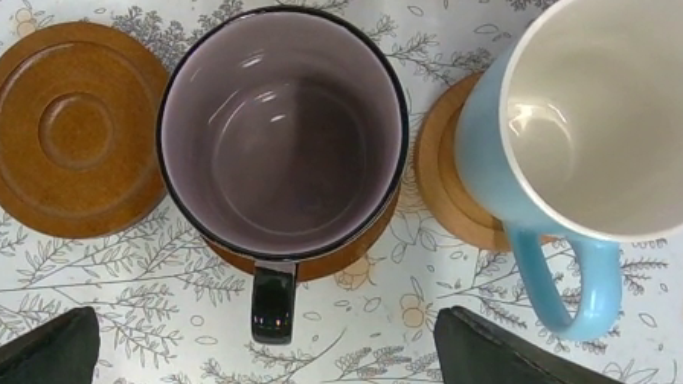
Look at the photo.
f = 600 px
Along the gripper's axis, how far is the coaster @ (69, 99) ahead of the jaws?
A: 13.3 inches
B: 52.8 inches
C: 26.5 inches
D: 6.7 inches
Answer: D
Sideways distance, fingertips to the light blue cup?
A: 5.8 inches right
B: 5.8 inches left
Answer: A
What advance is still needed to bring the fingertips level with the light blue cup?
A: 4.9 inches
B: 2.3 inches
C: 3.3 inches
D: 7.2 inches
Answer: A
Should the end effector go left or right so it's aligned with the coaster @ (69, 99)?
A: left
B: right
Answer: A
